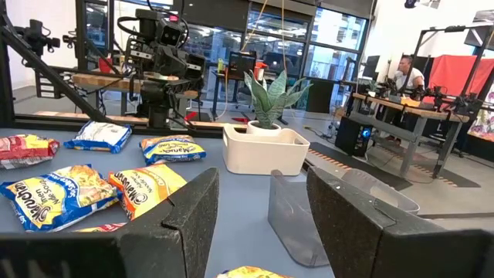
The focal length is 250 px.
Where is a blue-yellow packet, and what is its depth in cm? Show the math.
Pixel: (175, 147)
Opposite edges: (142, 152), (200, 146)
Size in pixels = √((200 - 142)² + (152 - 146)²) = 58 px
Physical size ≈ 12.6 cm
Distance from the camera = focal length × physical size / size in pixels = 250 × 12.6 / 58 = 54.3 cm
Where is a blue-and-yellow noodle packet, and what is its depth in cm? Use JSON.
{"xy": [102, 136], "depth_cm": 57.9}
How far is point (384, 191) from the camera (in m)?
0.421
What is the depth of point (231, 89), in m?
4.980
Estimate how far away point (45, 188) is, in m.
0.337
